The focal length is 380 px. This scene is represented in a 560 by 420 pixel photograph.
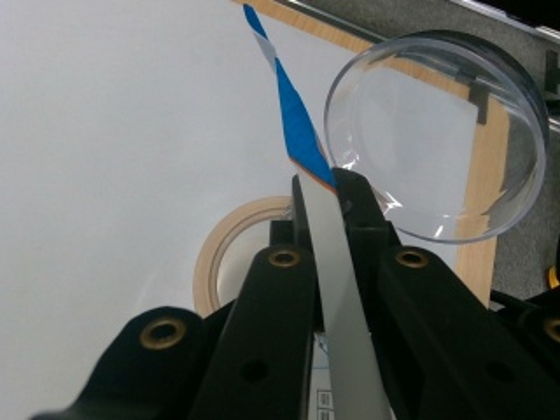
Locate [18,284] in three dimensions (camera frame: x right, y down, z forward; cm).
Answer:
(-15.4, 4.4, 23.2)

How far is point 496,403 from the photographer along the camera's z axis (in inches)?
1.80

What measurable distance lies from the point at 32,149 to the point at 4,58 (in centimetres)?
7.6

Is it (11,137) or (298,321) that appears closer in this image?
(298,321)

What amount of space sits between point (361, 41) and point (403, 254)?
323 millimetres

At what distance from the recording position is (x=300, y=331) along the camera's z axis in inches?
2.35

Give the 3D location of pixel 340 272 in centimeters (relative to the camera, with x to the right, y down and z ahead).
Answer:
(1.4, 1.4, 8.5)

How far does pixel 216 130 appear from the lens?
0.940ft

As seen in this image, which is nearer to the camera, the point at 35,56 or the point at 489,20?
the point at 35,56

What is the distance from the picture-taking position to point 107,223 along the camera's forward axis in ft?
0.827

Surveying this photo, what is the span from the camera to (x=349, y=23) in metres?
1.195

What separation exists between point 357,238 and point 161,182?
0.201 metres

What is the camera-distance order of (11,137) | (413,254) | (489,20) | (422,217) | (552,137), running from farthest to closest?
(489,20)
(552,137)
(11,137)
(422,217)
(413,254)

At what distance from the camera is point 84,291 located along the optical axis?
236mm

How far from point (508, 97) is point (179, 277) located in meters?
0.208

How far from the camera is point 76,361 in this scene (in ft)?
0.734

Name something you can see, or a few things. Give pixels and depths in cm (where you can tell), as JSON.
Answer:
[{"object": "tape roll", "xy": [231, 231], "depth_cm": 16.8}, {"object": "clear round dish", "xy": [436, 132]}]

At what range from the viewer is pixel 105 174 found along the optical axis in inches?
10.32
